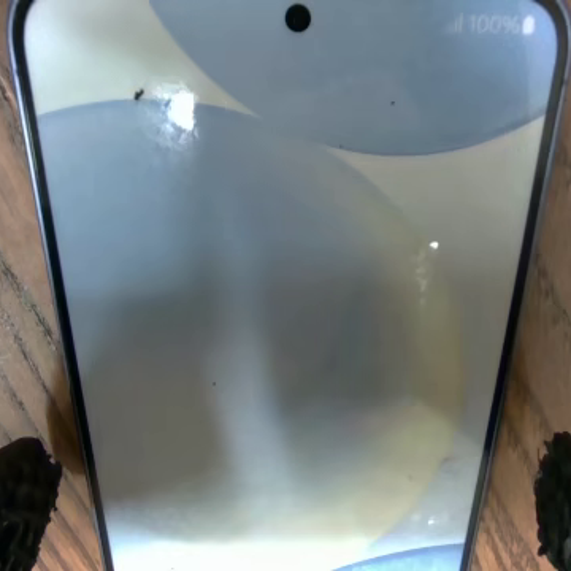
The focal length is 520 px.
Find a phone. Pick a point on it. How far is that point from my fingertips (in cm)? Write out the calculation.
Where the fingertips would meet: pixel (297, 468), depth ≈ 9.5 cm
Phone: pixel (292, 149), depth ≈ 7.5 cm
Ahead = object depth - fingertip depth = 7.5 - 9.5 = -2.0 cm
Right of the fingertips ≈ -0.1 cm
Down from the fingertips ≈ -5.3 cm
Distance = √(ahead² + right² + down²) = √((-2.0)² + (-0.1)² + (-5.3)²) = 5.7 cm
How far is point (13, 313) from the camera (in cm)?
8.9
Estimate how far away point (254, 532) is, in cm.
10.1
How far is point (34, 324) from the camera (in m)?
0.091
